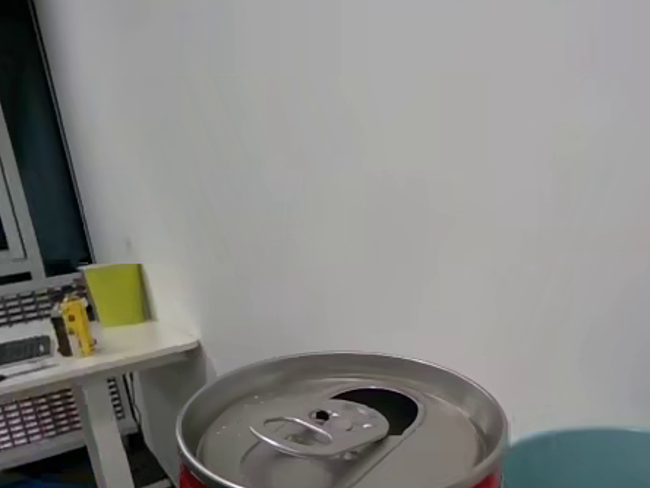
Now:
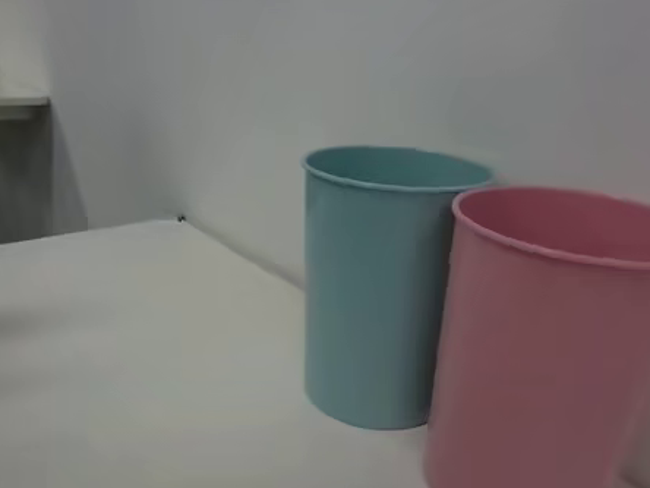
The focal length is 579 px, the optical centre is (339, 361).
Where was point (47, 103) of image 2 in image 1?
[198, 345]
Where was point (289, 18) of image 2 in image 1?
[431, 282]
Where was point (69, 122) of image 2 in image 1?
[218, 361]
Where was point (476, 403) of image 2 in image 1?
out of view
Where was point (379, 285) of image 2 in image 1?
out of view
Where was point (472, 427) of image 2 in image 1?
out of view
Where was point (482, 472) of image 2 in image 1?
out of view
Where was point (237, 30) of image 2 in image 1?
[376, 291]
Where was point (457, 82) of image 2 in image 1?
out of view
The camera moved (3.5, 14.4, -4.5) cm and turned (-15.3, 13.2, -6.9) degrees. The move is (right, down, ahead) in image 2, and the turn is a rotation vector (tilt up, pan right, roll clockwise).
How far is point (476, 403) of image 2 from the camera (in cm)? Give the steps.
In image 1: out of view, so can't triangulate
Depth ≈ 38.9 cm
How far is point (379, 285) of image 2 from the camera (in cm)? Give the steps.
In image 1: out of view, so can't triangulate
Depth ≈ 45.7 cm
